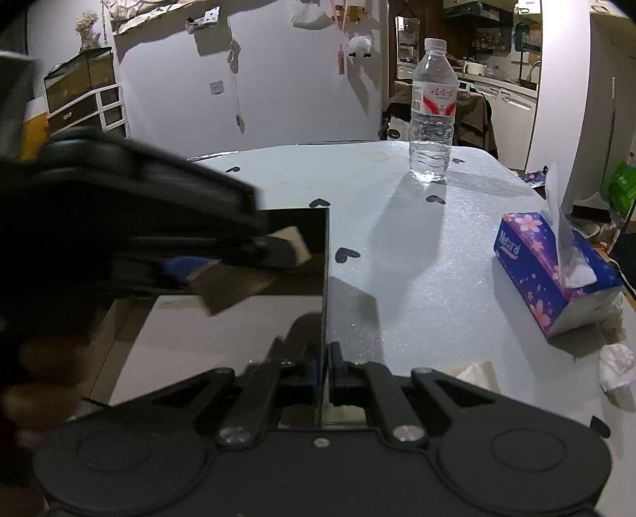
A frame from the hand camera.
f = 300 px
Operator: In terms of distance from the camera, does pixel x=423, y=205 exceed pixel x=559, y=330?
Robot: Yes
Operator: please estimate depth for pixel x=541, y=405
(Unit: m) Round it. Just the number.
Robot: 0.15
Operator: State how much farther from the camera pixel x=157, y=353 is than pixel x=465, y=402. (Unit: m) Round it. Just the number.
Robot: 0.14
